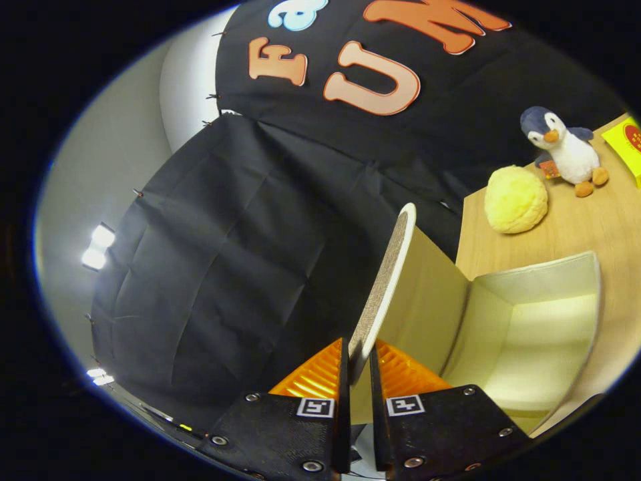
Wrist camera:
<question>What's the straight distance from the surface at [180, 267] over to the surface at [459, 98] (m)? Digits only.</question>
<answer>1.165</answer>
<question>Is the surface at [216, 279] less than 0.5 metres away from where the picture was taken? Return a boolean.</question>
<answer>False</answer>
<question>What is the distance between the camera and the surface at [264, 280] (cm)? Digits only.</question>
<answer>78.8</answer>
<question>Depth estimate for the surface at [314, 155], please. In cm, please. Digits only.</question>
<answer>92.3</answer>
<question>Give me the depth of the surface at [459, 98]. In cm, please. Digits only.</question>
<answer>40.2</answer>
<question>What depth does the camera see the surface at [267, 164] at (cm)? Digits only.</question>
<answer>92.5</answer>
